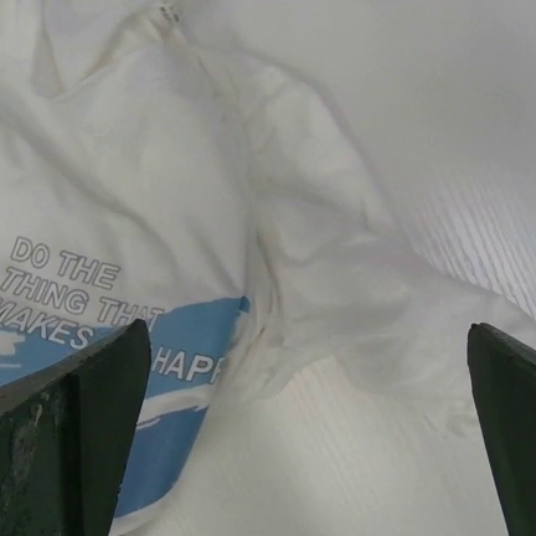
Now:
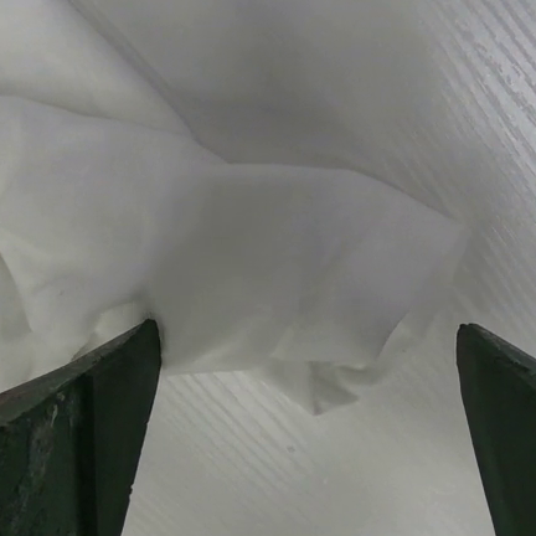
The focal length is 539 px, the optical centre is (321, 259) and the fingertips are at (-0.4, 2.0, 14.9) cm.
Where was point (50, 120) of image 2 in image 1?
[350, 228]
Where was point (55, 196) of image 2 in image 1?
[341, 267]
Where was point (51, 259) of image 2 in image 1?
[320, 305]
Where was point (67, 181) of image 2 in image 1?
[351, 260]
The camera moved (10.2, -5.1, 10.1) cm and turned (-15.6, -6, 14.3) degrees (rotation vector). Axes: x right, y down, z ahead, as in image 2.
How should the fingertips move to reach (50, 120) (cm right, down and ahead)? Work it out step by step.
In image 1: (350, 228)
Lens distortion: small
Without the rotation = (350, 228) rotated by (15.6, 6, -14.3) degrees = (382, 61)
Disparity in x = 382 - 50 = 332 px
Pixels from centre = 382 - 321 = 61 px
Depth = (focal length * move right - pixels from centre * move ahead) / disparity = (539 * 10.2 - 61 * 10.1) / 332 = (5497.8 - 616.1) / 332 = 4881.7 / 332 = 14.7 cm
Right of the camera = (x - centre x) * depth / focal length = (50 - 321) * 14.7 / 539 = -7.4 cm
Down from the camera = (y - centre y) * depth / focal length = (120 - 259) * 14.7 / 539 = -3.8 cm
Offset = (right, down, depth) - fingertips = (-7.4, -3.8, 14.7) - (-0.4, 2.0, 14.9) = (-7.0, -5.8, -0.2) cm
Between the fingers? no
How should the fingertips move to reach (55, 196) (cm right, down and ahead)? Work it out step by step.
In image 1: (341, 267)
Lens distortion: small
Without the rotation = (341, 267) rotated by (15.6, 6, -14.3) degrees = (382, 105)
Disparity in x = 382 - 55 = 327 px
Pixels from centre = 382 - 321 = 61 px
Depth = (focal length * move right - pixels from centre * move ahead) / disparity = (539 * 10.2 - 61 * 10.1) / 327 = (5497.8 - 616.1) / 327 = 4881.7 / 327 = 14.9 cm
Right of the camera = (x - centre x) * depth / focal length = (55 - 321) * 14.9 / 539 = -7.4 cm
Down from the camera = (y - centre y) * depth / focal length = (196 - 259) * 14.9 / 539 = -1.7 cm
Offset = (right, down, depth) - fingertips = (-7.4, -1.7, 14.9) - (-0.4, 2.0, 14.9) = (-7.0, -3.7, 0.0) cm
Between the fingers? no
